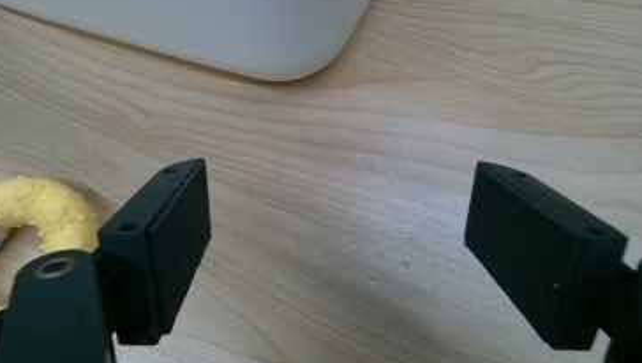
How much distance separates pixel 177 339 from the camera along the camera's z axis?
135 millimetres

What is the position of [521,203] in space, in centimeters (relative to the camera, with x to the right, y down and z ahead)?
(4.1, 0.4, 8.0)

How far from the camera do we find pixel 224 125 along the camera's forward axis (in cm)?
17.3

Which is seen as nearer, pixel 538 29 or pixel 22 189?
pixel 22 189

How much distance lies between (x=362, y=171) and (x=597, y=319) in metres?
0.10

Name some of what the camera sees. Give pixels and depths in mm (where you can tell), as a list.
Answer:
- ring toy [18, 212]
- bin [200, 13]: 146 mm

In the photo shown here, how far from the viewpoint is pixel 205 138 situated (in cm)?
17.1

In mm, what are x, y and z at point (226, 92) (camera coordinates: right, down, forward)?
(-45, -43, 181)

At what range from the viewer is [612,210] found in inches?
5.72

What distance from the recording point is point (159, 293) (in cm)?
7.1

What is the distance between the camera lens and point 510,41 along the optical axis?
182 mm

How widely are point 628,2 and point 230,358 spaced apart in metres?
0.24

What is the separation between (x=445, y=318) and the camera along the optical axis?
13.3 cm

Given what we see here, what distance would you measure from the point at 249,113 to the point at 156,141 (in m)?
0.04

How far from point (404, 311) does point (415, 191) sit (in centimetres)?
4.6

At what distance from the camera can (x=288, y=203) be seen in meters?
0.15
